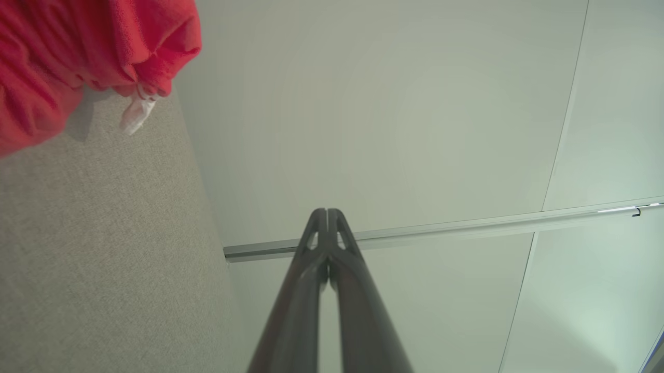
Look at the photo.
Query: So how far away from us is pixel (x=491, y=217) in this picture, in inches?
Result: 31.9 inches
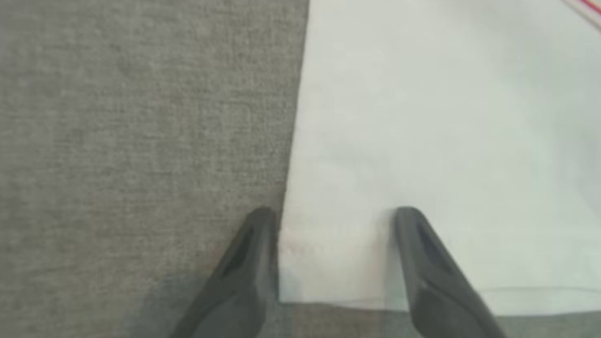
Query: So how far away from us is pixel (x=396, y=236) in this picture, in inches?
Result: 4.0 inches
